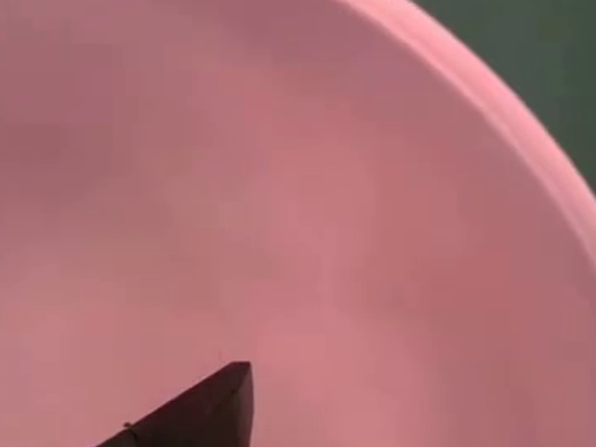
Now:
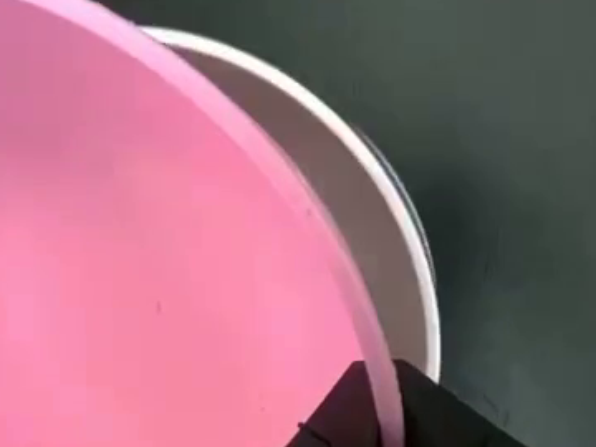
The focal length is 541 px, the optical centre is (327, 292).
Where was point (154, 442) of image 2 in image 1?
out of view
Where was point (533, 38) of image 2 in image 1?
out of view
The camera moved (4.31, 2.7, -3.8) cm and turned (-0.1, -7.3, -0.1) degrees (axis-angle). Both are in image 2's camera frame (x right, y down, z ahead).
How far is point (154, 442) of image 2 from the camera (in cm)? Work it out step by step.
In image 1: out of view, so can't triangulate
Depth by eye ≈ 12.8 cm
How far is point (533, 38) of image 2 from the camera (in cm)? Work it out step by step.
In image 1: out of view, so can't triangulate
Depth by eye ≈ 20.7 cm
